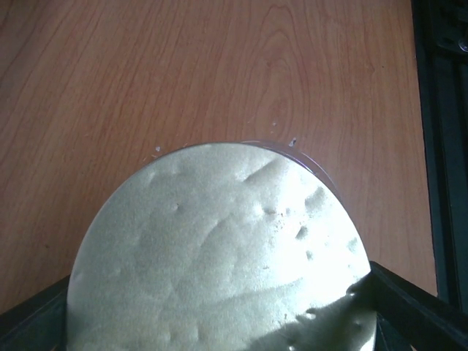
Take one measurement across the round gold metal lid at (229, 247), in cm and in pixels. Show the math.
Real span ≈ 7.8 cm
Edges: (80, 247), (363, 247)
Apparent span = 363 - 80 = 283 px
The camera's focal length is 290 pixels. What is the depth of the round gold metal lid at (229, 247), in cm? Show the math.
Depth = focal length × real span / apparent span = 290 × 7.8 / 283 = 8.0 cm
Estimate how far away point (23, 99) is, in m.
0.178
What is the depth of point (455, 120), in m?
0.252
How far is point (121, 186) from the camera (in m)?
0.079
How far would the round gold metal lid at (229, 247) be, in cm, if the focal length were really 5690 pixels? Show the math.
Depth = focal length × real span / apparent span = 5690 × 7.8 / 283 = 156.8 cm
